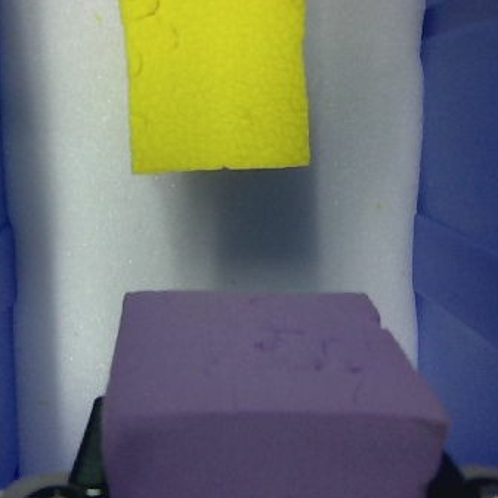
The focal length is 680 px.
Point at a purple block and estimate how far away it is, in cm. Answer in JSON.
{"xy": [274, 423], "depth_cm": 12.3}
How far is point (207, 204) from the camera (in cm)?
28.3
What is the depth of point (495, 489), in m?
0.112
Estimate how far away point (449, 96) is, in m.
0.253
